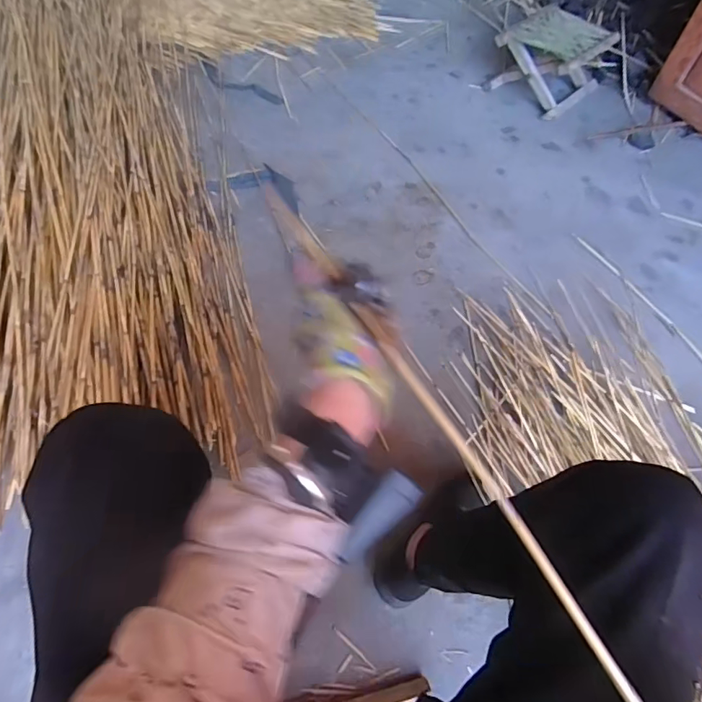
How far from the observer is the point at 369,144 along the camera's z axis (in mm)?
1314

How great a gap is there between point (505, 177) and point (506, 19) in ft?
2.382

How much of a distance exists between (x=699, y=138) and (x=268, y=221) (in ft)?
3.774

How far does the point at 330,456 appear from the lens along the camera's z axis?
1.027 ft

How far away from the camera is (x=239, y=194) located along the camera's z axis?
1.160 metres

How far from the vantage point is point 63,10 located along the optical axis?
4.370ft

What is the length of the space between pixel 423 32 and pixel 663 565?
1.652m

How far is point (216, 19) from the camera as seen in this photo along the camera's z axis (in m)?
1.509

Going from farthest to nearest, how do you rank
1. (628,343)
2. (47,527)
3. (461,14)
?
(461,14)
(628,343)
(47,527)

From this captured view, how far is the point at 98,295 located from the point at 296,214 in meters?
0.484

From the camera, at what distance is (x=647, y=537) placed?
0.366 metres

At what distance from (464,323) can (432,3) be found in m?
1.296

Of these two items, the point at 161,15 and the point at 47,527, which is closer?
the point at 47,527

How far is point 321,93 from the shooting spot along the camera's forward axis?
138.8 centimetres

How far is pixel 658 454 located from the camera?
0.738 m

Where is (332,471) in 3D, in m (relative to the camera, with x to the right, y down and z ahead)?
(-0.012, 0.077, 0.313)

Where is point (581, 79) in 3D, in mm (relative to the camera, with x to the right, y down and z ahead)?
(661, -780, 1381)

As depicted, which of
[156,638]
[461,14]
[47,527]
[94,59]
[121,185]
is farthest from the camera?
[461,14]

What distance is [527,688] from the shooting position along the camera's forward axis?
402 millimetres

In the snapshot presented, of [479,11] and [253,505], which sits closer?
[253,505]

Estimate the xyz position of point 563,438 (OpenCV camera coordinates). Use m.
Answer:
(0.339, 0.139, 0.770)

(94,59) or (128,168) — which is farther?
(94,59)

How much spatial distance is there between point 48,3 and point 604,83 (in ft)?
5.252
